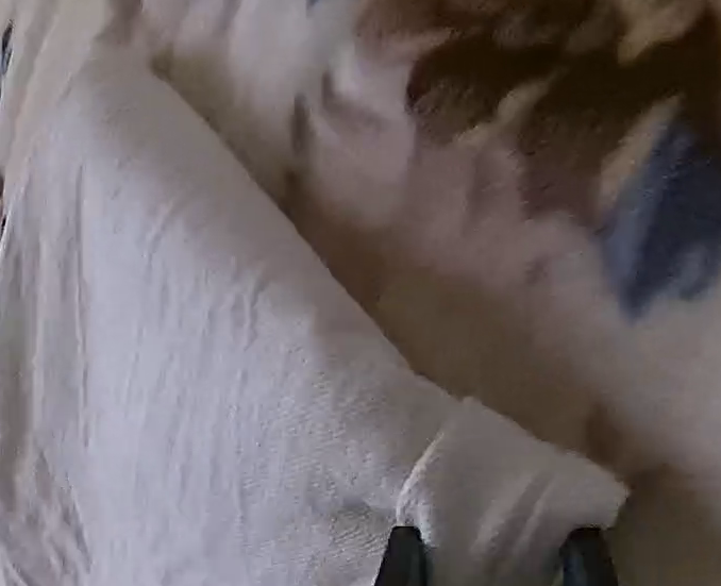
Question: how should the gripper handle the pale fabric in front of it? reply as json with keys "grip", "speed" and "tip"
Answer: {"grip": "gentle pinch on a fold or edge", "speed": "slow", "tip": "lift it up before pulling so it doesn't drag or snag"}

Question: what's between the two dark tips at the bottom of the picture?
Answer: part of a white cloth

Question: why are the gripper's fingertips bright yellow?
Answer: they aren't yellow, the fingertips look black.

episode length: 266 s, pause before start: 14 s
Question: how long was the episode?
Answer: 266 s

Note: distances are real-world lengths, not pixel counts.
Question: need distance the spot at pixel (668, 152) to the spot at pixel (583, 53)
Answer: 2.6 cm

